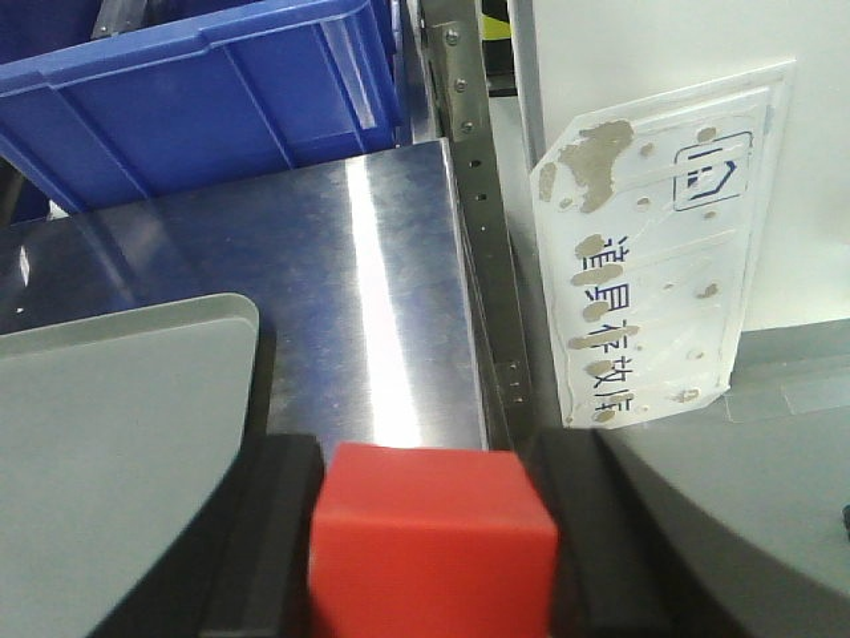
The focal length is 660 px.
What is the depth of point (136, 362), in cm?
44.6
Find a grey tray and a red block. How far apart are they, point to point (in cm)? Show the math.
Grey tray: at (122, 406), depth ≈ 42.2 cm
Red block: at (432, 544), depth ≈ 8.7 cm
Difference across the image ≈ 19.9 cm
Depth difference = 42.2 - 8.7 = 33.5 cm
Distance = √(difference across the image² + depth difference²) = √(19.9² + 33.5²) = 39.0 cm
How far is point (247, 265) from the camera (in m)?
0.497
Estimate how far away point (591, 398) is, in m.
1.145
